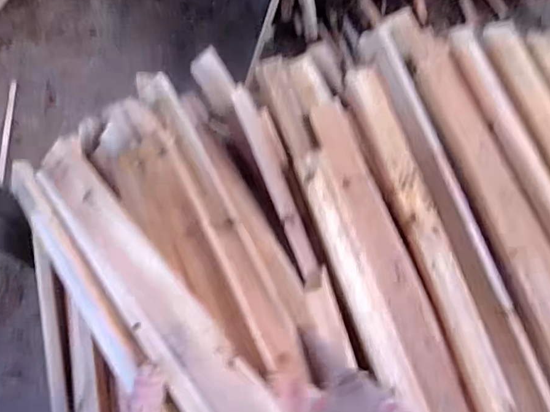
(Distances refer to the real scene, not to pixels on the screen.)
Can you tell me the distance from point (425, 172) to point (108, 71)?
4.110 ft

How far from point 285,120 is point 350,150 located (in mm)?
101

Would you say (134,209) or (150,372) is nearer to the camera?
(150,372)

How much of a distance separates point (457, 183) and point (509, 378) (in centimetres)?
24.5

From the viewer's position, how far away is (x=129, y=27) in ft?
5.25

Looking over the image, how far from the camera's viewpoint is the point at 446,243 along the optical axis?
648mm

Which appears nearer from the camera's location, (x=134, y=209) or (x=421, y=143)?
(x=134, y=209)

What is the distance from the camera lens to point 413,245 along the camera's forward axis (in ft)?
2.12

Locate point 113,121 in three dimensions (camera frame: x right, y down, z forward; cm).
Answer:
(-22.6, -11.8, 62.7)

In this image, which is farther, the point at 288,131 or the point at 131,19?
the point at 131,19

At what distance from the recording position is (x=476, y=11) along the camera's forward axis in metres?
1.51

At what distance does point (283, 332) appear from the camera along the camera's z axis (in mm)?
463

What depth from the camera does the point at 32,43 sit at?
1506mm

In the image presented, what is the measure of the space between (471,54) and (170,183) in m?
0.50

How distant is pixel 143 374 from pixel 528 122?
24.28 inches

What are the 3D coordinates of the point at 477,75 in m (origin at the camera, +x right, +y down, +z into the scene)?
(0.288, -0.191, 0.715)

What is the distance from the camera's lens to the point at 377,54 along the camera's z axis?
2.345ft

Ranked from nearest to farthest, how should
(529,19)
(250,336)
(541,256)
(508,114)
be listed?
(250,336) → (541,256) → (508,114) → (529,19)

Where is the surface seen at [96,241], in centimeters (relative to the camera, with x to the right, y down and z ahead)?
(-18.9, 3.7, 47.3)

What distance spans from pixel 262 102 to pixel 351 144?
142 millimetres

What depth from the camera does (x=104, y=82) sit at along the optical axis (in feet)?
5.05

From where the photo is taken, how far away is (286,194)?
649 mm

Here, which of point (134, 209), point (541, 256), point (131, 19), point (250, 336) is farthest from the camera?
point (131, 19)
